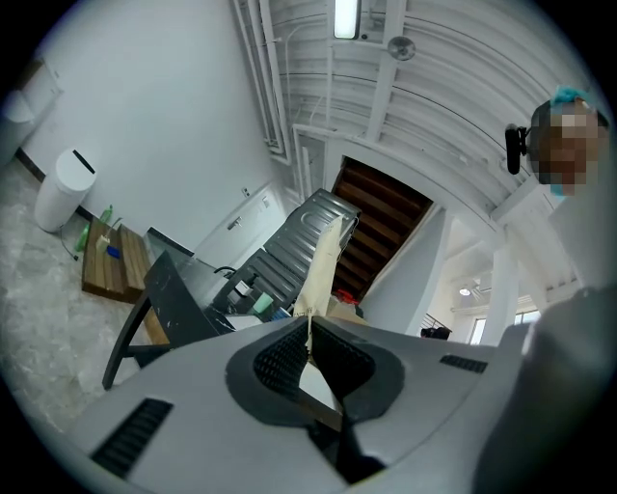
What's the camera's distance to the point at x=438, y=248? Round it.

1.1m.

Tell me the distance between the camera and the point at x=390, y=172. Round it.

1.4m.

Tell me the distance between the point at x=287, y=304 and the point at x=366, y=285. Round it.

1.9m.

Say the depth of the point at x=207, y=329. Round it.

0.3m.

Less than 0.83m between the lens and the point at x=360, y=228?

No.

